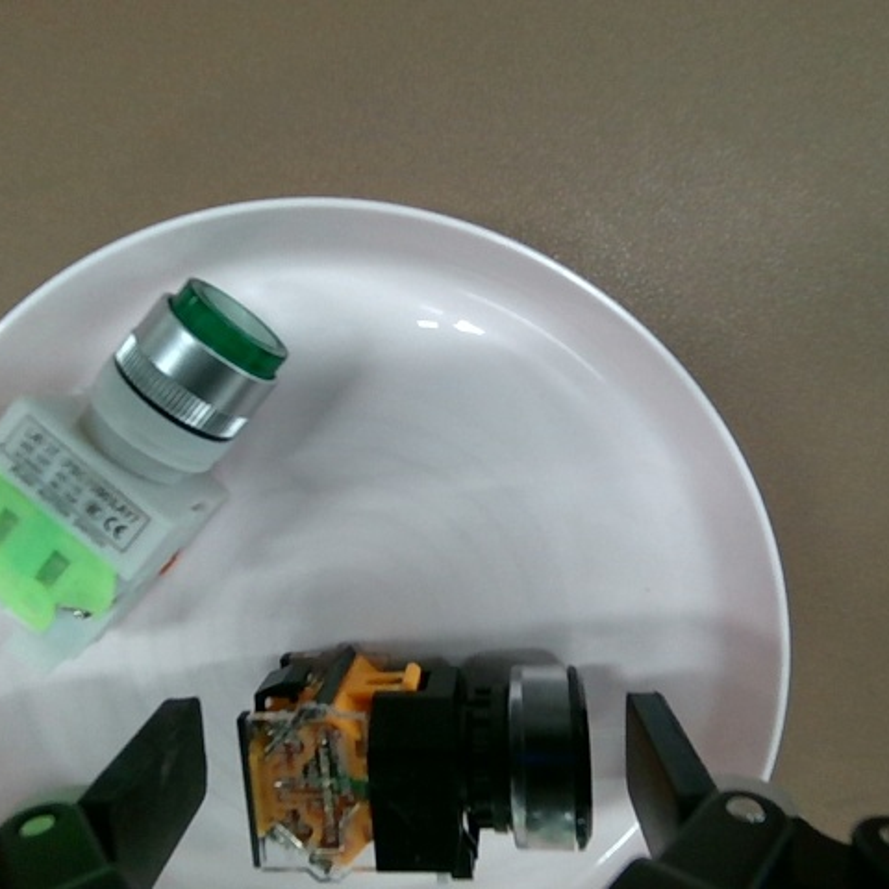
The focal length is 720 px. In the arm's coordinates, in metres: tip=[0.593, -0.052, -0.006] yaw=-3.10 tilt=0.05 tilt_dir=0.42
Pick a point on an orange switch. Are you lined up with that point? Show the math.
Orange switch: pixel (402, 758)
Spot straight below the gripper: (414, 708)
Gap right in the image: about 0.000 m
Gap up in the image: about 0.005 m, after correcting for the viewing angle (in raw pixels, the point is below the landing spot)
Image right, in the arm's axes = (cos(yaw), sin(yaw)) = (cos(-3.10), sin(-3.10)) = (-0.999, -0.042)
Image up, in the arm's axes = (-sin(yaw), cos(yaw)) = (0.042, -0.999)
Move = gap right * image right + gap up * image up = 0.000 * (-0.999, -0.042) + 0.005 * (0.042, -0.999) = (0.000, -0.005) m
Goal = tip + move = (0.593, -0.052) + (0.000, -0.005) = (0.593, -0.057) m
Length of the move = sqrt(0.000^2 + (-0.005)^2) = 0.005 m
Lined up (within 0.02 m)? 0.005 < 0.02, so yes
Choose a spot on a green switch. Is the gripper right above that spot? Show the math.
Green switch: pixel (95, 482)
Spot straight below the gripper: (414, 708)
Gap right in the image: about -0.054 m
Gap up in the image: about 0.058 m
Image right, in the arm's axes = (cos(yaw), sin(yaw)) = (cos(-3.10), sin(-3.10)) = (-0.999, -0.042)
Image up, in the arm's axes = (-sin(yaw), cos(yaw)) = (0.042, -0.999)
Move = gap right * image right + gap up * image up = -0.054 * (-0.999, -0.042) + 0.058 * (0.042, -0.999) = (0.056, -0.056) m
Goal = tip + move = (0.593, -0.052) + (0.056, -0.056) = (0.649, -0.108) m
Length of the move = sqrt(0.056^2 + (-0.056)^2) = 0.079 m
Lined up (within 0.02 m)? 0.079 >= 0.02, so no
